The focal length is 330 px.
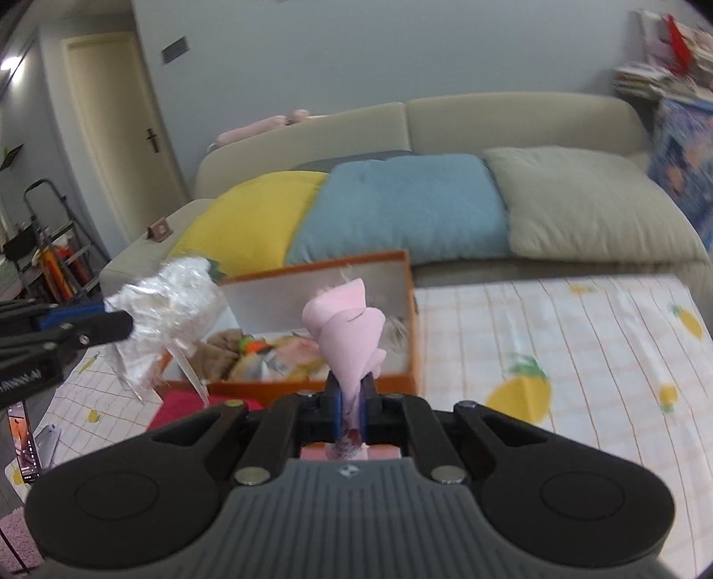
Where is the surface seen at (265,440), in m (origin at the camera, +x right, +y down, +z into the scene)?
(-0.019, 0.031, 0.068)

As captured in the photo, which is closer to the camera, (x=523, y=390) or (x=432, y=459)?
(x=432, y=459)

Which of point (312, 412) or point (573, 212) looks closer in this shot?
point (312, 412)

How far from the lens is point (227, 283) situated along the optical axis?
487mm

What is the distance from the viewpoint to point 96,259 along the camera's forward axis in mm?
2013

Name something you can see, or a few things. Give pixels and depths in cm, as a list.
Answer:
- pink soft cloth (346, 329): 13.3 cm
- tabletop (558, 337): 38.0 cm

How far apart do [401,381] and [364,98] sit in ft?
4.196

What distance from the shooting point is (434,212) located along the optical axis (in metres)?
0.554

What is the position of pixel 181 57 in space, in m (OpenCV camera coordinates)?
(-0.837, -1.202, 1.160)

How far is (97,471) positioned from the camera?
4.5 centimetres

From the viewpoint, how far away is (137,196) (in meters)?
2.287

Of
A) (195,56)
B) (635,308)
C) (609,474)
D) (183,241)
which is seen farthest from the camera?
(195,56)

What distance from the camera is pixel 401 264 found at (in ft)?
1.416

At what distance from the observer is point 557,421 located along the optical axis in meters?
0.290

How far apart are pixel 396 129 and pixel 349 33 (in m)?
0.491

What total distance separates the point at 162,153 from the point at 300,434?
3.292 metres

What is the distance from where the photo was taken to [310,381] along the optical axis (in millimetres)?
270

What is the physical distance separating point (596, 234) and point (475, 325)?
26.8 centimetres
